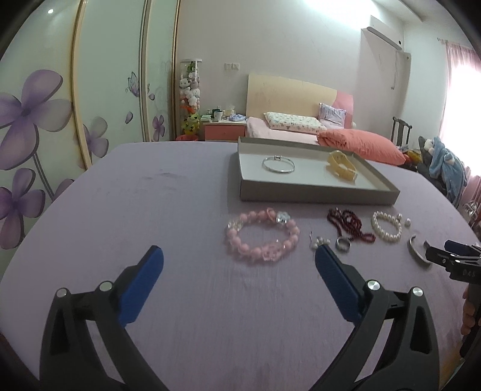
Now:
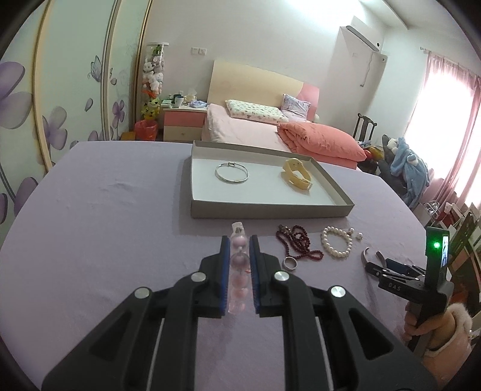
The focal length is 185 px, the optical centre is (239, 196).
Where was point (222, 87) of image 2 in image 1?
[259, 101]
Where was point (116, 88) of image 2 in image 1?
[154, 103]
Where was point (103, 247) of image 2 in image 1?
[145, 225]
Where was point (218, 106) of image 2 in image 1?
[257, 119]
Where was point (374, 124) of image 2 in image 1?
[409, 127]
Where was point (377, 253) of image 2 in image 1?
[425, 243]
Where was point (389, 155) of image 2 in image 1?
[427, 157]
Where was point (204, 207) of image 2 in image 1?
[254, 188]
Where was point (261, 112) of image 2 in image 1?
[299, 123]
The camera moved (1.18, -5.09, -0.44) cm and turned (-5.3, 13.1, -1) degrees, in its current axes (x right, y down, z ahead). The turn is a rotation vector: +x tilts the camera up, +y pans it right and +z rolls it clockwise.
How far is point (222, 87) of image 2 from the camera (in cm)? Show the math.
Match in image 1: (259, 101)
Lens distortion: too large to triangulate
Depth ≈ 188.8 cm
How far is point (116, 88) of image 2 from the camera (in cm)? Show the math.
Match in image 1: (154, 103)
Lens distortion: too large to triangulate
Depth ≈ 113.0 cm
